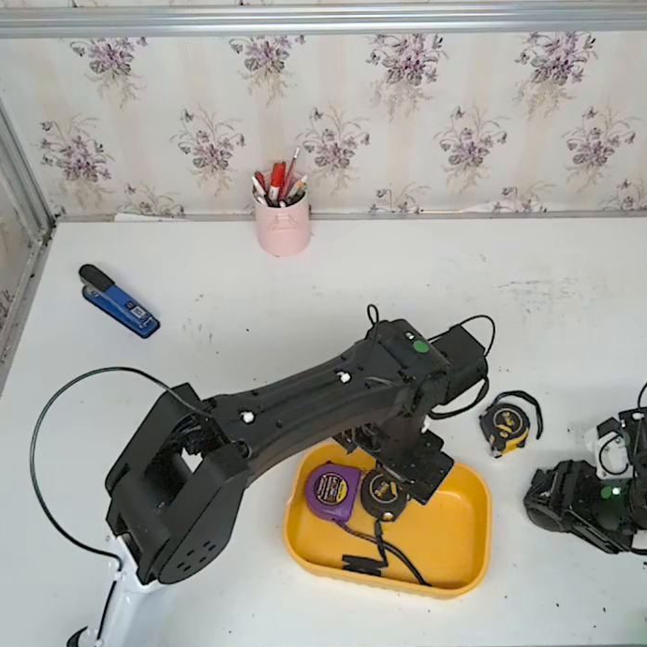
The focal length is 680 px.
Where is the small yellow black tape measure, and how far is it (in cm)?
(505, 424), 93.9 cm
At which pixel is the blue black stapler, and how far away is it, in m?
(100, 290), 1.068 m
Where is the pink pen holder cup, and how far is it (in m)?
(281, 231), 1.121 m
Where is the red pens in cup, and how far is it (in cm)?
(278, 188), 113.3 cm
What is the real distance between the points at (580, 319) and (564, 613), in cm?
45.1
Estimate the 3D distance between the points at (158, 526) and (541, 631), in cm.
53.3
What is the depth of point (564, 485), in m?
0.801
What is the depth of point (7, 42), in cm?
100.9
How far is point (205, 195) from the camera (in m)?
1.226
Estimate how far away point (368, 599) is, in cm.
81.9
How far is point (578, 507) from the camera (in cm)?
77.3
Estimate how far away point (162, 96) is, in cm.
108.6
